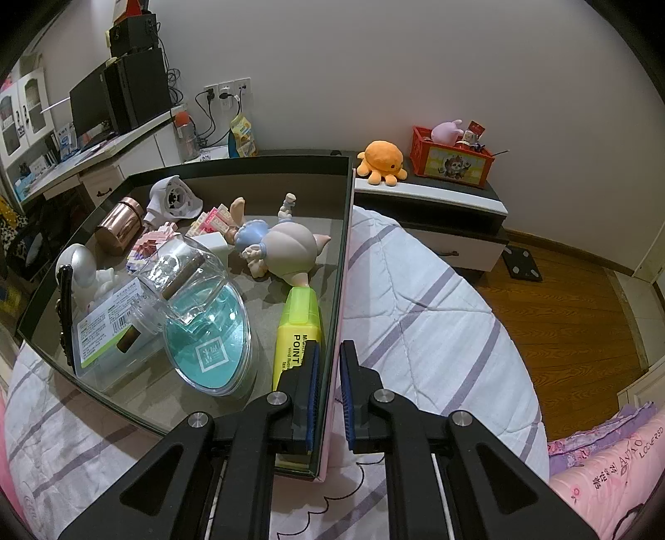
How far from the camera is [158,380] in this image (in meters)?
0.136

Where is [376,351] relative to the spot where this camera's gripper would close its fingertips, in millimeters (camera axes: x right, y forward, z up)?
(30, 24, -5)

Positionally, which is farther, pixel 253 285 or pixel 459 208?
pixel 459 208

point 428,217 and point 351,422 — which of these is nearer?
point 351,422

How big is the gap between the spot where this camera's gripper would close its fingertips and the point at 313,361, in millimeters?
32

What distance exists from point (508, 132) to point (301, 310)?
1.331 metres

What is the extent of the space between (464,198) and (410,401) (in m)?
0.970

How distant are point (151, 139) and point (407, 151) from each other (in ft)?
3.748

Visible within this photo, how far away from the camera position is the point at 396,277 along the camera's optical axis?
18.9 cm

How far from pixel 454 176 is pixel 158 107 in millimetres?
1337

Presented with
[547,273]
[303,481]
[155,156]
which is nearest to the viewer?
[303,481]

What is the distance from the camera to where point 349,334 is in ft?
0.531

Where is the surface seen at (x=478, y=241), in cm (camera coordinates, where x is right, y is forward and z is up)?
(61.1, 89.6, 17.3)

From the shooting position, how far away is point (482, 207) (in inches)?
31.44

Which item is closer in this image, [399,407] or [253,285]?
[399,407]

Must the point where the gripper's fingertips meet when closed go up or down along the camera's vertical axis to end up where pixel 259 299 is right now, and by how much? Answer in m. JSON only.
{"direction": "up", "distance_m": 0.026}

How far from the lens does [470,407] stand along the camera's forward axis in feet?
0.408

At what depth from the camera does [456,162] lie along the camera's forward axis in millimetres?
833

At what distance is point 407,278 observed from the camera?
188 millimetres

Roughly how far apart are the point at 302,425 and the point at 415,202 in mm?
914

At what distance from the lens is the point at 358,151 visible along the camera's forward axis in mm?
1057

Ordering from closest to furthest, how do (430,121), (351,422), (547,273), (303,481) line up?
(351,422) < (303,481) < (430,121) < (547,273)

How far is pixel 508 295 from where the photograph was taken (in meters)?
1.016

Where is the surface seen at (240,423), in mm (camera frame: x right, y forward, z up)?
(-25, 64, -40)

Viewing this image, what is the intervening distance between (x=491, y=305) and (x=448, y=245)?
361 mm

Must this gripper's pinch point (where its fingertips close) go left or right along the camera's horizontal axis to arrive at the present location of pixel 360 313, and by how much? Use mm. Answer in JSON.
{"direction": "right", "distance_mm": 21}

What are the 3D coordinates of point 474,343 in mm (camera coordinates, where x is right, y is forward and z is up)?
(101, 151, -40)
